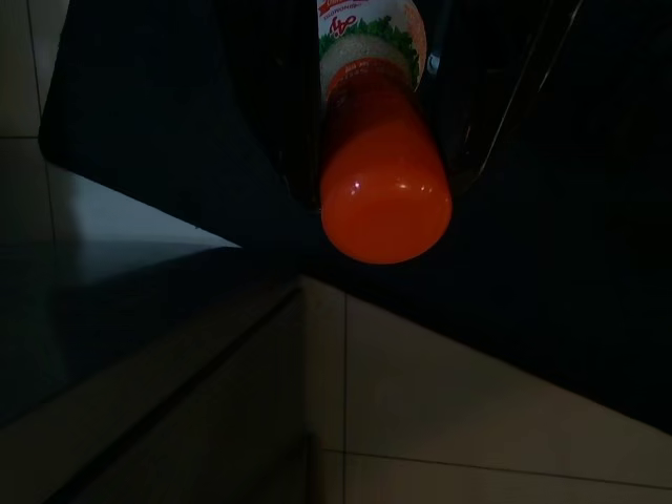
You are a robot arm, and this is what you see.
Input: Kindly provide the distance between pixel (x=414, y=15) and the orange bottle at (x=384, y=180).
Output: 5.8 cm.
Input: Which one's further back, the orange bottle at (x=384, y=180) or pixel (x=342, y=470)?
Output: Pixel (x=342, y=470).
Input: Could you estimate how far pixel (x=414, y=15) is from the camera?
Output: 10.3 cm.
Input: I want to know how far pixel (x=291, y=307) is from pixel (x=65, y=51).
Output: 63.0 cm.
Input: Please determine how far apart pixel (x=316, y=403) and pixel (x=342, y=470) are.
Output: 15.6 cm.
Input: Where along the depth axis is pixel (x=65, y=51), counting from the camera?
Output: 76.5 cm.
Input: Report the depth value at pixel (x=233, y=322).
Output: 48.3 cm.
